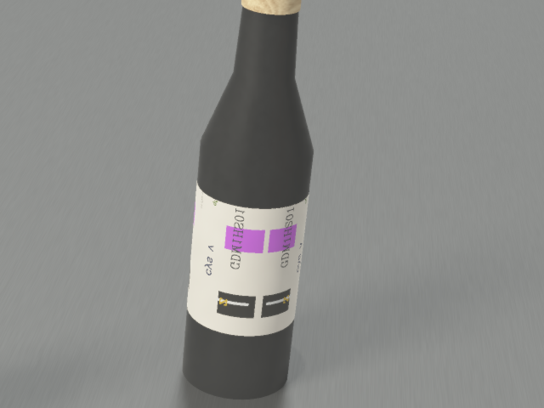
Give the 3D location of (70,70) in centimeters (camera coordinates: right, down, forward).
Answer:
(-17.7, -11.8, 122.9)

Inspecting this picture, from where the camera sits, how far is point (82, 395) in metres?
0.751

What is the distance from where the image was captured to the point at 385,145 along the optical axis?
1.134 m

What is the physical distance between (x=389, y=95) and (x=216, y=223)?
550 mm

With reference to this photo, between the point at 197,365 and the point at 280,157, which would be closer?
the point at 280,157

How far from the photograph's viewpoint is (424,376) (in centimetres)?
80.4

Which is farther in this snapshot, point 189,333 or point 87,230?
point 87,230

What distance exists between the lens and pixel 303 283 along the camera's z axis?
0.897 metres

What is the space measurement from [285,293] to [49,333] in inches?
5.97

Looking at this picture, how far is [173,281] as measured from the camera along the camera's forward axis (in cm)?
88.2

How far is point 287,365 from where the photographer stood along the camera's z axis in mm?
779

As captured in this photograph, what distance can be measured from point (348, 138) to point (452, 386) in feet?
1.245

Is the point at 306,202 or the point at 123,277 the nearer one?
the point at 306,202

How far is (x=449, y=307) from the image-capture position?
886mm

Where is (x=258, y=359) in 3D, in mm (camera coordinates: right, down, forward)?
(-7, 84, 755)

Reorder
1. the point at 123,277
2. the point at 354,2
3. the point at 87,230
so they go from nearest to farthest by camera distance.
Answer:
the point at 123,277 < the point at 87,230 < the point at 354,2

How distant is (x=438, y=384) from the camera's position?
0.798 meters

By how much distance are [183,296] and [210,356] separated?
11.5 cm

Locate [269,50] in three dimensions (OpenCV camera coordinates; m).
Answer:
(-0.001, -0.077, 0.697)

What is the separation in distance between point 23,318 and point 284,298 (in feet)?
0.560

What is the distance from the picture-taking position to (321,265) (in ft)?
3.028

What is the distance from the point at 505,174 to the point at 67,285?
0.398 meters

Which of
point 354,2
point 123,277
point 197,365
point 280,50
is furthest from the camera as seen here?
point 354,2
